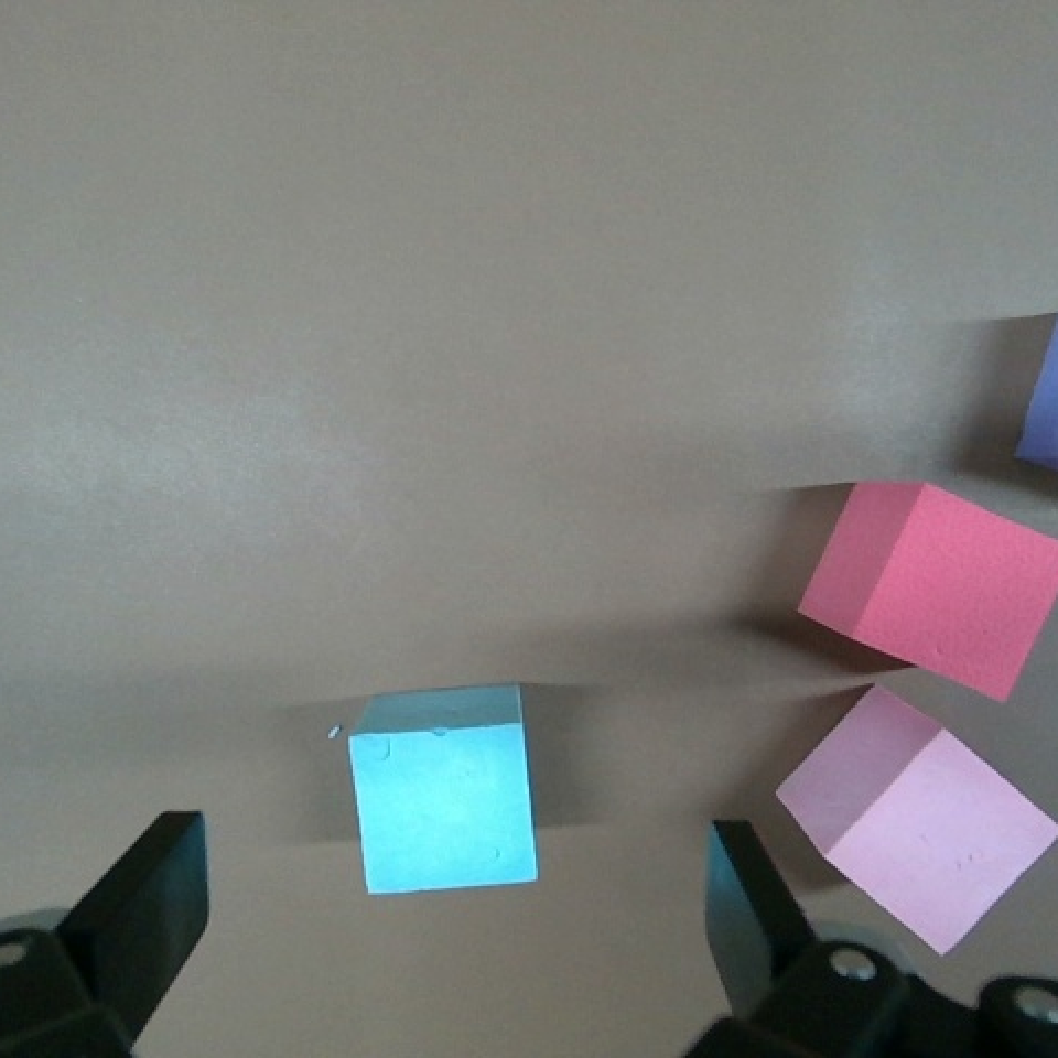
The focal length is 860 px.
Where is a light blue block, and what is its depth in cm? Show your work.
Position in the image: (439, 754)
Endpoints: (357, 798), (528, 781)
Span in pixels = sqrt((528 - 357)^2 + (798 - 781)^2) = 172 px
Actual span ≈ 6.1 cm
Depth = focal length * actual span / span in pixels = 860 * 6.1 / 172 = 30.5 cm
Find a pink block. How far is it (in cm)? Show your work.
Position in the image: (937, 583)
Endpoints: (903, 658), (972, 502)
Span in pixels = sqrt((972 - 903)^2 + (658 - 502)^2) = 171 px
Actual span ≈ 5.8 cm
Depth = focal length * actual span / span in pixels = 860 * 5.8 / 171 = 29.2 cm
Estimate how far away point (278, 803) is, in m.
0.364
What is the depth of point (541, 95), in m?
0.338
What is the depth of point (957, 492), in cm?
35.2
